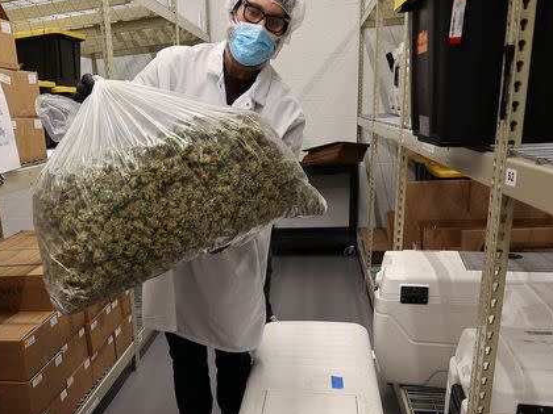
[request] real length of the white lab coat near x=242, y=266 in m?
[reply] 0.88 metres.
[request] Depth reading at the white lab coat near x=242, y=266 in m?
[reply] About 1.50 metres.
